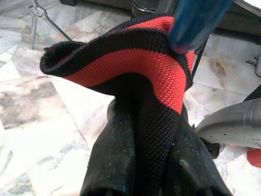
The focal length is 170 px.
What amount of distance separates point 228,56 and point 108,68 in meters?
1.283

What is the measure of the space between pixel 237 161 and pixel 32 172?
938 mm

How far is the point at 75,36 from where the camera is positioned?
3.734 feet

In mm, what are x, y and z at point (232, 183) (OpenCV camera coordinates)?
(455, 389, 733)

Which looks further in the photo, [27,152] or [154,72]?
[27,152]

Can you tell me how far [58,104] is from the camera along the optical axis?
88.5 centimetres

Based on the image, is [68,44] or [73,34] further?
[73,34]

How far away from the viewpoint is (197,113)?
0.919 metres

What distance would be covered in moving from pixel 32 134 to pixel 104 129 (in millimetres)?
887

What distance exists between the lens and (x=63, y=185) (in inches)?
27.83

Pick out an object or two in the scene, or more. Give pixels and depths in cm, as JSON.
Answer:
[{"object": "red-lined collar", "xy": [134, 65], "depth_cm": 6.2}]

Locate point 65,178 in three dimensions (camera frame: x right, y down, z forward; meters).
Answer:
(-0.288, 0.357, 0.722)

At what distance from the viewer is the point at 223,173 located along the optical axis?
0.754 metres

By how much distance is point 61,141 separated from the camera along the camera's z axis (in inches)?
31.15

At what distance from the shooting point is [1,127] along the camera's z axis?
2.673ft

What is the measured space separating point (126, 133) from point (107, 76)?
0.93 inches

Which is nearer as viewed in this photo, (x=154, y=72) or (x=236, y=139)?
(x=154, y=72)

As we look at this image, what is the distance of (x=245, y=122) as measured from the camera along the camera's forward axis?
317 millimetres
